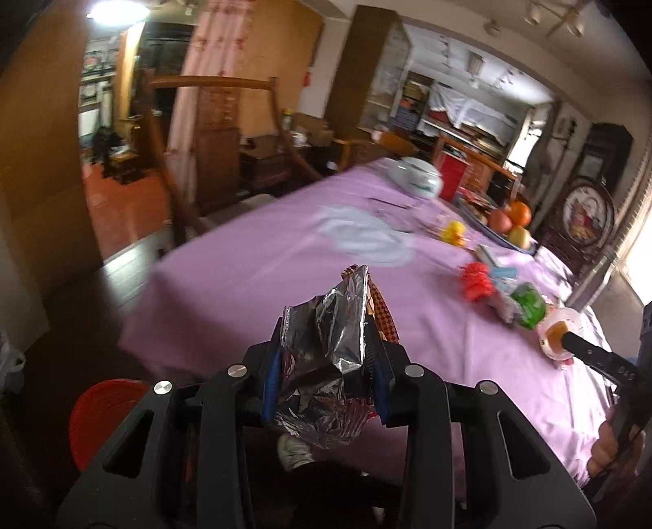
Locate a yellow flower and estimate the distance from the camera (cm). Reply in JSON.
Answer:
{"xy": [454, 232], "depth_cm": 42.9}

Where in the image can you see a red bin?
[102, 419]

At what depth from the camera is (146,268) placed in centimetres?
116.8

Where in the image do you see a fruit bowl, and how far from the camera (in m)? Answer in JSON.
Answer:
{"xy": [503, 242], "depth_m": 0.551}

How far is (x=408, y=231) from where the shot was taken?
0.43 metres

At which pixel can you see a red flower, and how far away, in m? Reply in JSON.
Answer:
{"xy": [474, 280], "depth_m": 0.305}

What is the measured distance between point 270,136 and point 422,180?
200.1 centimetres

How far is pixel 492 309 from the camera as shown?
32.0 cm

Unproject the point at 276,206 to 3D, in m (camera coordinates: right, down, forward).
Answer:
(-0.075, -0.081, 0.364)

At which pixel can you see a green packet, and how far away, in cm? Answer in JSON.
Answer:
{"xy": [527, 305], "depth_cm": 28.6}

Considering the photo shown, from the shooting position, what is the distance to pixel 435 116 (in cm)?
419.6

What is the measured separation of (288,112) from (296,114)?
0.319 feet

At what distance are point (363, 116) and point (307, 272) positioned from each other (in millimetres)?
2439

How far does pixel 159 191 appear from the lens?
2032 mm

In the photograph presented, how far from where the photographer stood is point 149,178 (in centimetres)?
218.5

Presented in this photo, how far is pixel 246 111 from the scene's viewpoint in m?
1.71

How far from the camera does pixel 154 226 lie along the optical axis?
1608 millimetres

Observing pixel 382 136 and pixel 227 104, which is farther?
pixel 382 136

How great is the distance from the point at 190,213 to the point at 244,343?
41.5 cm

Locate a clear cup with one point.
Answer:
(560,335)

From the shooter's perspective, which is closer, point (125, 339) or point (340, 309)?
point (340, 309)

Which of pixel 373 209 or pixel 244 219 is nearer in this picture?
pixel 244 219

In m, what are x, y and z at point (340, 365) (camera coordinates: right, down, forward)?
(0.005, 0.038, 0.085)
